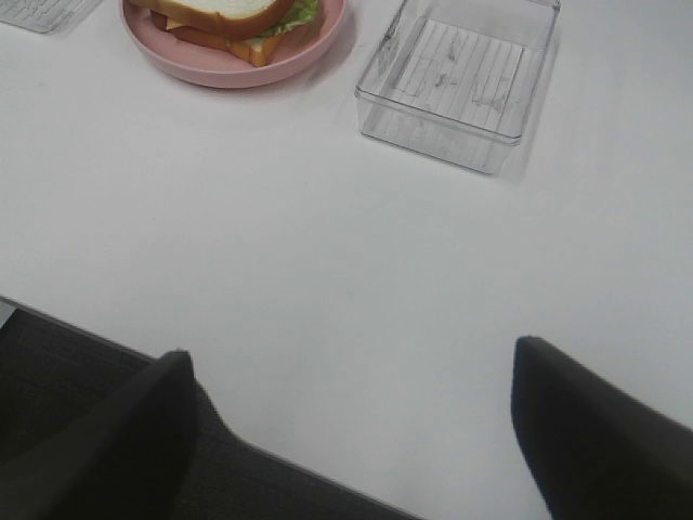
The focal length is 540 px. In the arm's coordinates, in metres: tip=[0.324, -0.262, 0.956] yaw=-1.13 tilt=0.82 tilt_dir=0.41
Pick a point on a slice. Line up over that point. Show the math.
Slice: at (234, 18)
Spot straight below the gripper: (323, 458)
Error right in the image: about -0.077 m
Error up in the image: about 0.338 m
Image right, in the arm's axes = (cos(yaw), sin(yaw)) = (cos(-1.13), sin(-1.13)) = (0.427, -0.904)
Image up, in the arm's axes = (-sin(yaw), cos(yaw)) = (0.904, 0.427)
Move = error right * image right + error up * image up = -0.077 * (0.427, -0.904) + 0.338 * (0.904, 0.427) = (0.273, 0.214) m
New position = tip + move = (0.324, -0.262) + (0.273, 0.214) = (0.597, -0.048) m
Distance to move = sqrt(0.273^2 + 0.214^2) = 0.347 m
Lined up to begin with (within 0.02 m)? 0.347 >= 0.02, so no
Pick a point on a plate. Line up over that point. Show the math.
Plate: at (188, 62)
Spot straight below the gripper: (323, 458)
Error right in the image: about -0.123 m
Error up in the image: about 0.331 m
Image right, in the arm's axes = (cos(yaw), sin(yaw)) = (cos(-1.13), sin(-1.13)) = (0.427, -0.904)
Image up, in the arm's axes = (-sin(yaw), cos(yaw)) = (0.904, 0.427)
Move = error right * image right + error up * image up = -0.123 * (0.427, -0.904) + 0.331 * (0.904, 0.427) = (0.247, 0.253) m
New position = tip + move = (0.324, -0.262) + (0.247, 0.253) = (0.571, -0.009) m
Distance to move = sqrt(0.247^2 + 0.253^2) = 0.354 m
Lined up to begin with (within 0.02 m)? 0.354 >= 0.02, so no
